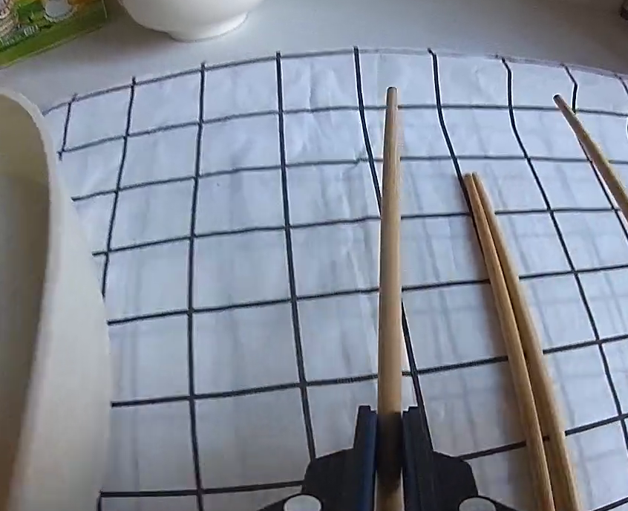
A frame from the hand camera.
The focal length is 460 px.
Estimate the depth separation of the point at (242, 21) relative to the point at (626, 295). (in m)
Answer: about 0.13 meters
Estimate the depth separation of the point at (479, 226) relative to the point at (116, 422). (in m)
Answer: about 0.04 meters
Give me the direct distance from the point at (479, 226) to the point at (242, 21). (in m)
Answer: about 0.25 meters
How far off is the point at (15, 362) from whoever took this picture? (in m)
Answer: about 0.16 meters
